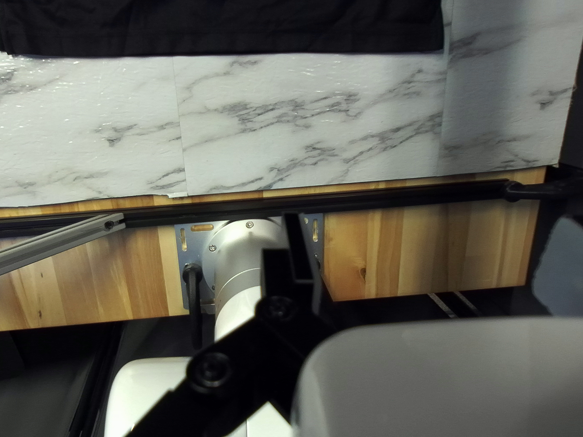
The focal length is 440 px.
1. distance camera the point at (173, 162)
About 506 mm.
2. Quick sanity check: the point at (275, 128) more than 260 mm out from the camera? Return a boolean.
true
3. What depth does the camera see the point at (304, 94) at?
Roughly 506 mm.
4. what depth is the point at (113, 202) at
Its depth is about 510 mm.
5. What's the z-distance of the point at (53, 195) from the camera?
The depth is 492 mm.
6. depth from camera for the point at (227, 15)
About 461 mm.
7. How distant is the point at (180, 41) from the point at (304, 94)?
Straight line: 148 mm.
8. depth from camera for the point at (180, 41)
Around 460 mm.
